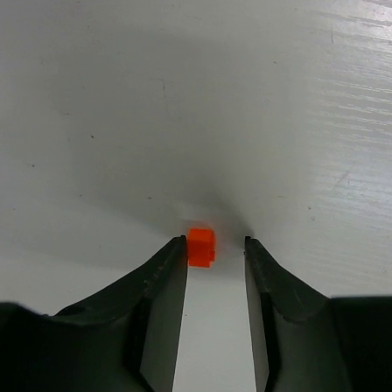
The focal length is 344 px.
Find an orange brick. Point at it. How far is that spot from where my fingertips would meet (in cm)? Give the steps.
Where the fingertips would meet: at (214, 244), depth ≈ 14.9 cm
Orange brick: at (202, 248), depth ≈ 14.6 cm
Forward = object depth − fingertip depth = 14.6 − 14.9 = -0.3 cm
Right of the fingertips ≈ -0.5 cm
Down from the fingertips ≈ 0.1 cm
Straight-line distance = √(forward² + right² + down²) = √((-0.3)² + (-0.5)² + 0.1²) = 0.6 cm
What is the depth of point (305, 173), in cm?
12.9
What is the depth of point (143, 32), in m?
0.108
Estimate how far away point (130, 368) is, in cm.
6.6
